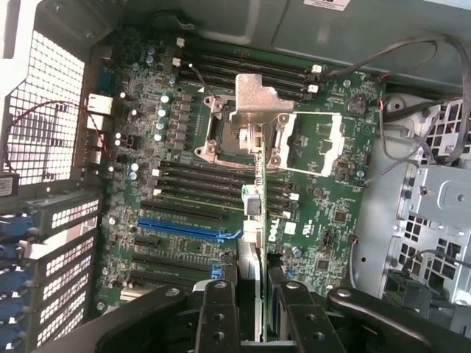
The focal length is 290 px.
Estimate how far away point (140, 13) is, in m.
0.278
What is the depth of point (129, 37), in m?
0.306
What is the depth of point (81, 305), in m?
0.308
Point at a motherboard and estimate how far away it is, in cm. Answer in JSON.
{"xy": [180, 169], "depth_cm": 31.5}
